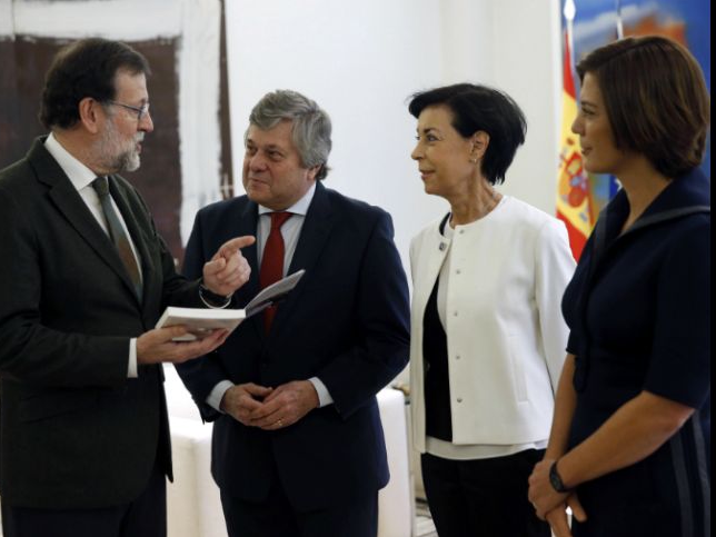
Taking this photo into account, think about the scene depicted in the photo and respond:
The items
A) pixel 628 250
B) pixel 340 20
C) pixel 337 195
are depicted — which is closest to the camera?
pixel 628 250

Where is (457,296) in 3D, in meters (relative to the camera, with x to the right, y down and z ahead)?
(0.26, 0.07, 2.39)

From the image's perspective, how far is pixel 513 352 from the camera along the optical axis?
7.70 feet

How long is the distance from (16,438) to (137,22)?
9.61ft

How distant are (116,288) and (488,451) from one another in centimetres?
101

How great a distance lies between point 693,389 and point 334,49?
13.5 feet

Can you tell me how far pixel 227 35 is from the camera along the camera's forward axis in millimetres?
4792

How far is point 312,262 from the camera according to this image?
2466mm

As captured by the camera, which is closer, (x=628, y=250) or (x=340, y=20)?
(x=628, y=250)

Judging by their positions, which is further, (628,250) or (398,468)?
(398,468)

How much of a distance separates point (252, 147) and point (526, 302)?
87cm

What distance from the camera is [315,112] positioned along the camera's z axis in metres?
2.60

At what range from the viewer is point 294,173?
252 cm

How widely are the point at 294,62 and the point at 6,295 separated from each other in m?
3.39

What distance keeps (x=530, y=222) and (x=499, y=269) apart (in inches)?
6.1

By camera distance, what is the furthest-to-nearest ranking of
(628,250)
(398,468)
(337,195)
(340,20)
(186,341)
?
(340,20), (398,468), (337,195), (186,341), (628,250)

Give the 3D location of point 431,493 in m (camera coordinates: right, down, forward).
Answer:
(0.20, 0.60, 2.43)

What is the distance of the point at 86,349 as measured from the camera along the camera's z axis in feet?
6.35

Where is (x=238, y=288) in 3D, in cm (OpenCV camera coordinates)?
(-32, 5, 244)

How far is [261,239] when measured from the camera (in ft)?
8.41

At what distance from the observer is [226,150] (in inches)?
189

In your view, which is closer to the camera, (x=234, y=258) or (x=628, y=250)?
(x=628, y=250)

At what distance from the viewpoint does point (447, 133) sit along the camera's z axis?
8.39 feet
